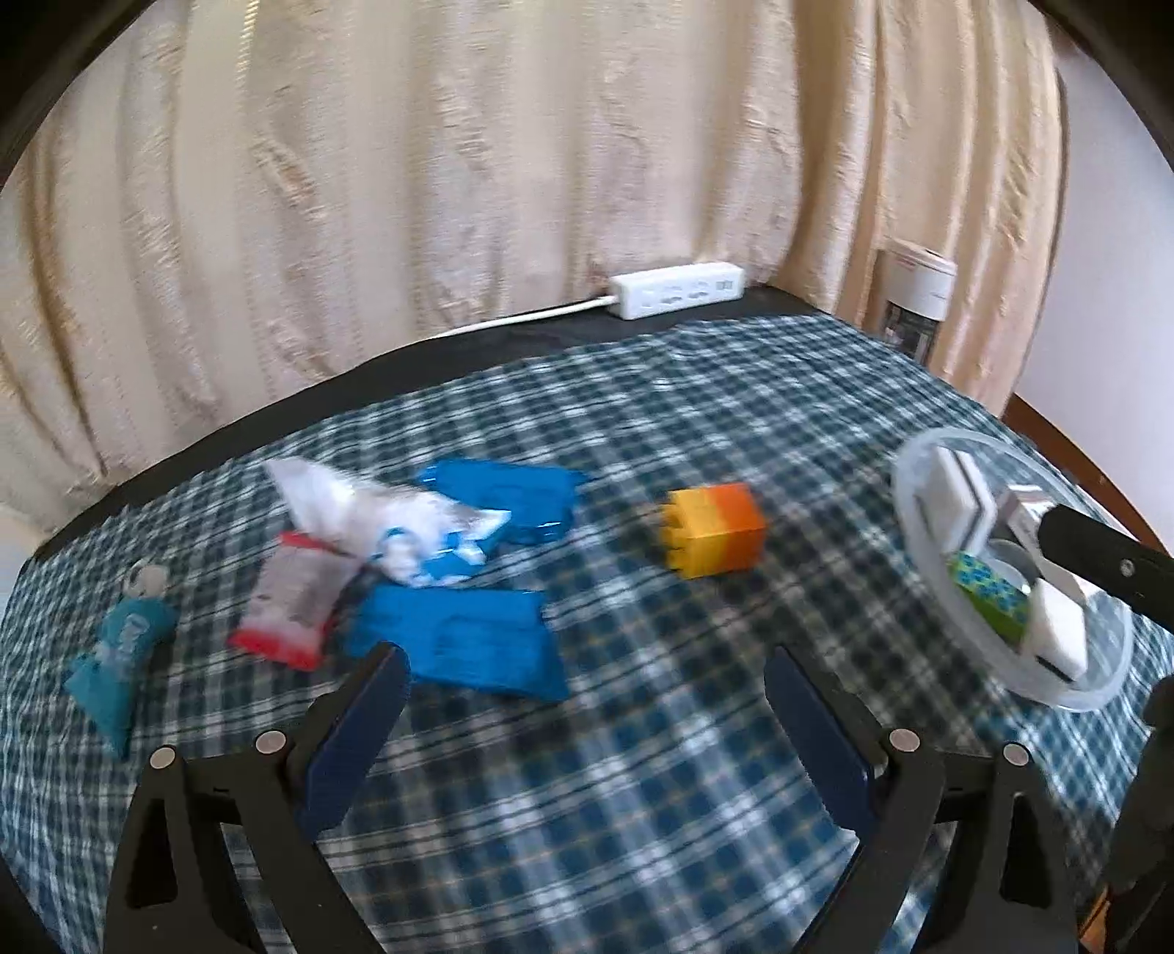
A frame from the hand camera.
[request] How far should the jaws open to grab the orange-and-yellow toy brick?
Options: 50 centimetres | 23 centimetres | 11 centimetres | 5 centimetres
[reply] 5 centimetres
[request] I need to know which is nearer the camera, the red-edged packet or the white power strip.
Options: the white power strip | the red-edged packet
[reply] the red-edged packet
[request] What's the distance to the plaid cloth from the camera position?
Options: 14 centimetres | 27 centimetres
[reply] 14 centimetres
